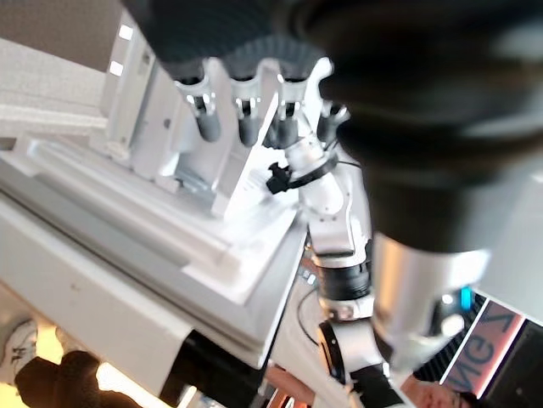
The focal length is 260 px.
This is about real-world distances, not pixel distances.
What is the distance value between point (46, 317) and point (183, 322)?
10.7cm

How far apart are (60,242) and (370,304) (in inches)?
12.21

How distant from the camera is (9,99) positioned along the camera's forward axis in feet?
2.776

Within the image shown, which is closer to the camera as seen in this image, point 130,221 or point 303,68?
point 303,68

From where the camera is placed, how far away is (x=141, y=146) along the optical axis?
255 millimetres

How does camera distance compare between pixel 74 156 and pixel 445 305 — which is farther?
pixel 74 156

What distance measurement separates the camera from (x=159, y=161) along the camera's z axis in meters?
0.249

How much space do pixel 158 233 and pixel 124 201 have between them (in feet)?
0.140

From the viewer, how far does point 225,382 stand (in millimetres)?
150

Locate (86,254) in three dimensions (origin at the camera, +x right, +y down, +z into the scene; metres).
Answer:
(-0.130, 0.024, 0.182)

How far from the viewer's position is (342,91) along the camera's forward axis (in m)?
0.061

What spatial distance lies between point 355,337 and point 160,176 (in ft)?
0.920

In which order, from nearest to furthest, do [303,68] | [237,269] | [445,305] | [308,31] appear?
[308,31] → [445,305] → [303,68] → [237,269]

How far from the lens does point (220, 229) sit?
0.753 feet

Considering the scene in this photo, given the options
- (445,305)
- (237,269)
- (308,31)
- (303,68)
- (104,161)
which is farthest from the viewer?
(104,161)

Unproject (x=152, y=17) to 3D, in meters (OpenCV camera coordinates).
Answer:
(-0.032, -0.052, 0.068)

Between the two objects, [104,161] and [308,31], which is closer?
[308,31]

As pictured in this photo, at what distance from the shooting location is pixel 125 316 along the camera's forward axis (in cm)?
16.3

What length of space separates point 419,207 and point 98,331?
198 millimetres

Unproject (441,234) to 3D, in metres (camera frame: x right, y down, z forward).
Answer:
(0.040, 0.004, 0.066)

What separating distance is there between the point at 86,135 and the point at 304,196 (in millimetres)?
256

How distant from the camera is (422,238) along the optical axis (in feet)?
0.226

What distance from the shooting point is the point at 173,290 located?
0.172 meters
